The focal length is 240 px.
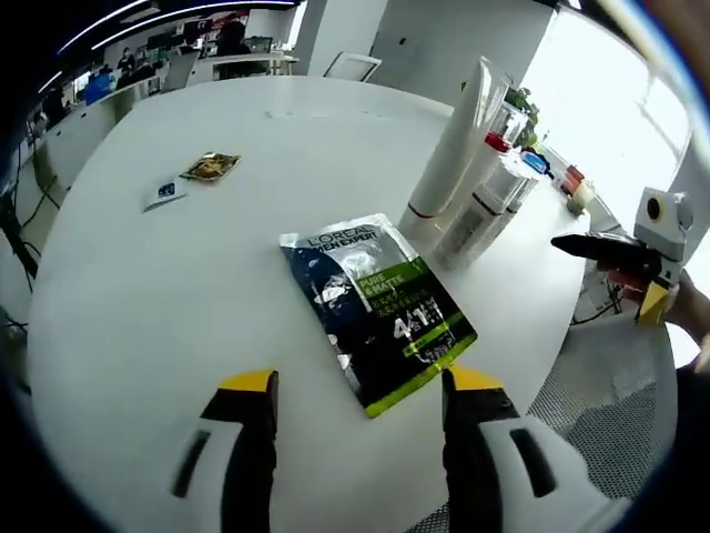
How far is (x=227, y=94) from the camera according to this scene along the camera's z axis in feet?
1.459

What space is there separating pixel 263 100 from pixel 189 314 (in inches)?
21.40

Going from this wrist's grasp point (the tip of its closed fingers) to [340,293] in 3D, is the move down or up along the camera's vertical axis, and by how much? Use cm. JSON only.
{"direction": "up", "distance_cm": 2.9}

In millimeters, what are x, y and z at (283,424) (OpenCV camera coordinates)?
(-47, 98, 114)

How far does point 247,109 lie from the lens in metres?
0.382

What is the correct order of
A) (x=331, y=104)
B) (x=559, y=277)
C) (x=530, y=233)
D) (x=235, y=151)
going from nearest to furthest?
1. (x=235, y=151)
2. (x=559, y=277)
3. (x=530, y=233)
4. (x=331, y=104)

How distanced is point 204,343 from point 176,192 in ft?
0.608

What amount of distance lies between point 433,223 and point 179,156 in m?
0.361

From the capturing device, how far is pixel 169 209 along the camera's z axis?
0.601 ft

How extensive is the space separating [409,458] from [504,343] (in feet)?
0.468

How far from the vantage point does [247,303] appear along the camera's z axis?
0.511 ft

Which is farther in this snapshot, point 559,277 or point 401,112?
point 401,112

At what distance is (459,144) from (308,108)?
43.1 cm

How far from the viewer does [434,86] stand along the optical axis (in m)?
2.117

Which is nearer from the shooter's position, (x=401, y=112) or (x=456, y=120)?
(x=456, y=120)

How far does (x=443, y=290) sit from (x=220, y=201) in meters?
0.239

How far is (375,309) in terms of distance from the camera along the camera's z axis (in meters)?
0.177

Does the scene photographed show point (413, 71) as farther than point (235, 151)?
Yes

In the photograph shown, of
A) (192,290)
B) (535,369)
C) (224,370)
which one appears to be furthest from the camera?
(535,369)

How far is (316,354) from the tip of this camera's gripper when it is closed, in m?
0.037

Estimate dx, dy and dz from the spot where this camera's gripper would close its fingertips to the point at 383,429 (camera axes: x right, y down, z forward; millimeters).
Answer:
(18, 57, 2)

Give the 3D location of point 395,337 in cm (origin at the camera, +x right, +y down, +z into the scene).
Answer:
(2.7, 5.3, 16.8)

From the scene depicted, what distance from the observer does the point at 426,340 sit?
17.2cm

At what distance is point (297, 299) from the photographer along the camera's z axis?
16.9cm

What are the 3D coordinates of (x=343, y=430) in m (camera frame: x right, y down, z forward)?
(-0.010, 0.104, 0.121)

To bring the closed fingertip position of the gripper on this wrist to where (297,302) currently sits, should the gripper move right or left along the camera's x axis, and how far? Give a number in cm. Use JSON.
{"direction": "left", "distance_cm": 4.3}

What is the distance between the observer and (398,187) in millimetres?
301
